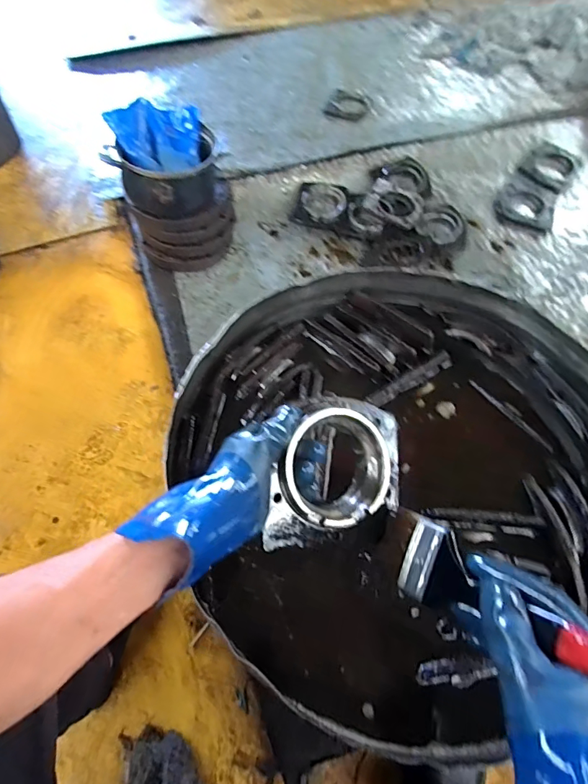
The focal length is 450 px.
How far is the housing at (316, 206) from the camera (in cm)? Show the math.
Edges: (292, 205), (349, 205)
Physical size ≈ 16.0 cm
Size in pixels = 349 - 292 = 57 px
Distance = focal length * physical size / size in pixels = 450 * 16.0 / 57 = 126.3 cm
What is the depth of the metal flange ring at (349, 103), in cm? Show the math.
Edges: (326, 102), (370, 111)
Physical size ≈ 15.7 cm
Size in pixels = sqrt((370 - 326)^2 + (111 - 102)^2) = 45 px
Distance = focal length * physical size / size in pixels = 450 * 15.7 / 45 = 157.0 cm
